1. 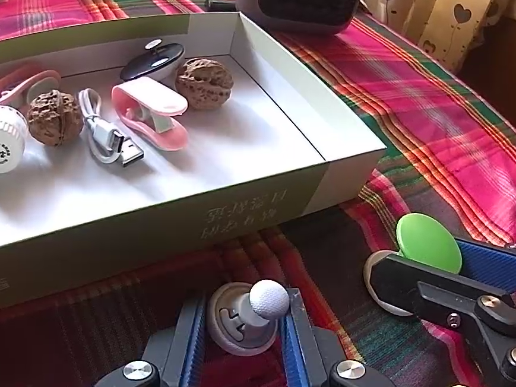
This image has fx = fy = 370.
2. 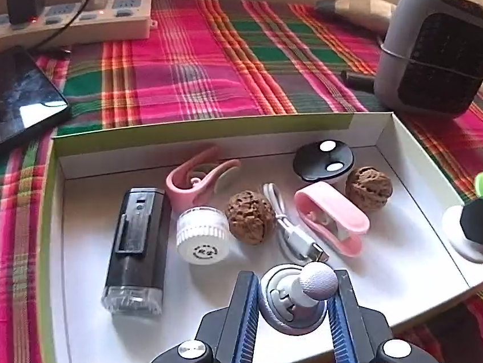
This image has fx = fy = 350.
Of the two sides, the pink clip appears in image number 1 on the left.
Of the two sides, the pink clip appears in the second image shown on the right.
